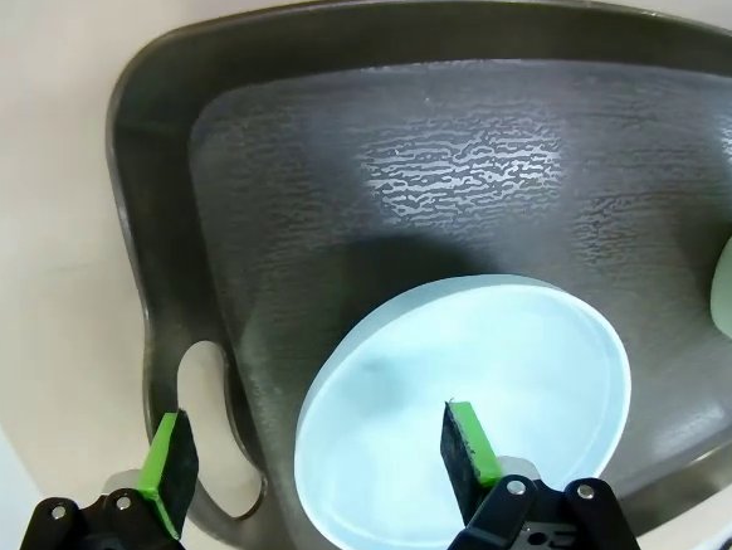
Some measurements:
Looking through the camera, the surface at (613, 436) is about 13.9 cm away.
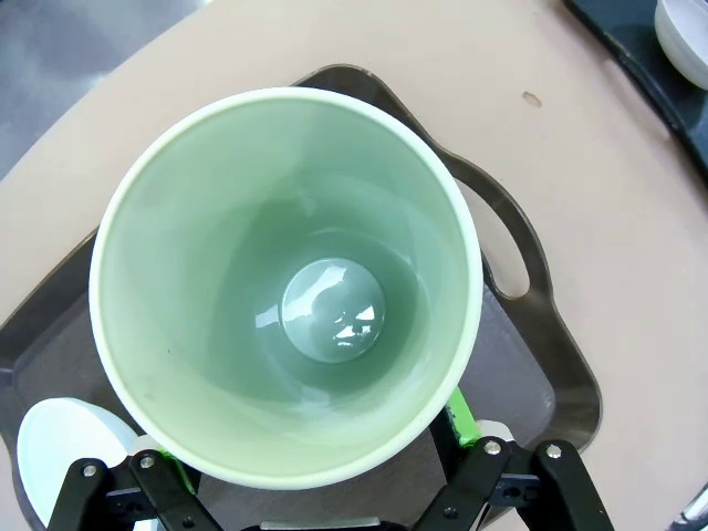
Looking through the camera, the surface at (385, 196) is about 11.1 cm away.
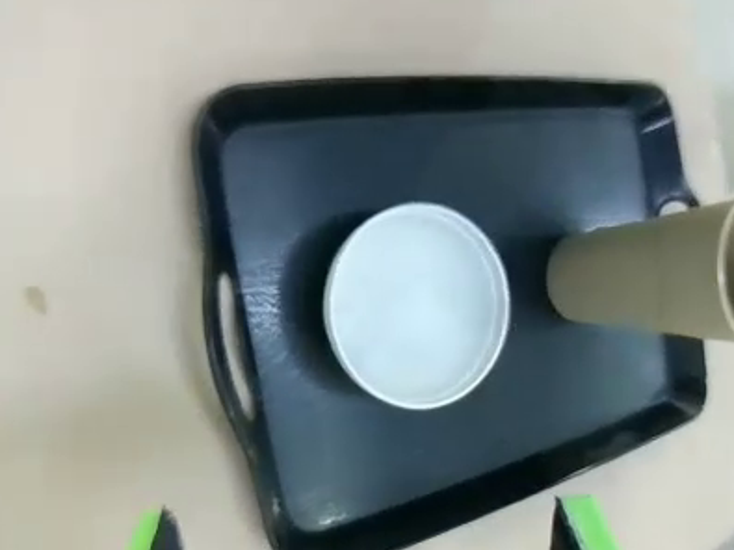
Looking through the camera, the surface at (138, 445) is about 35.7 cm away.
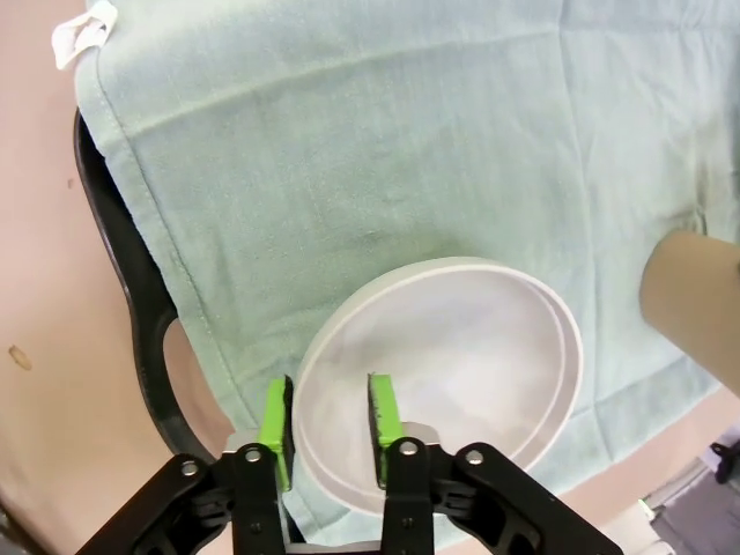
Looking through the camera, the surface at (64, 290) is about 15.8 cm away.
